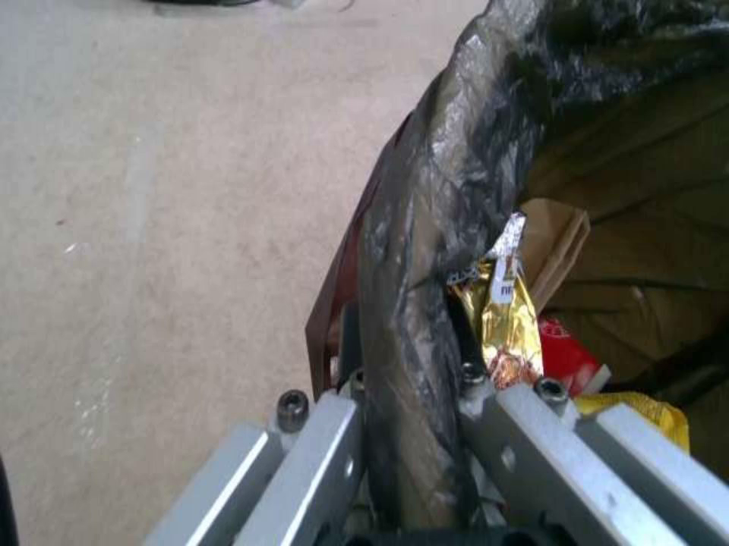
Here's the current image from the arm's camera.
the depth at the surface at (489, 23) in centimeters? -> 12.2 centimetres
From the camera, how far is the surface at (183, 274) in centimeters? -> 52.5 centimetres
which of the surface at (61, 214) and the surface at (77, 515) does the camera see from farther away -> The surface at (61, 214)
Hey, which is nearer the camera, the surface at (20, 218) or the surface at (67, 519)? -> The surface at (67, 519)
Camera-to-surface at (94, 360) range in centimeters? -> 45.1 centimetres
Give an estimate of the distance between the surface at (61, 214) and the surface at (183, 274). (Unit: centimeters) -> 21.9 centimetres
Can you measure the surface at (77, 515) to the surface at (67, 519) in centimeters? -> 0.9 centimetres
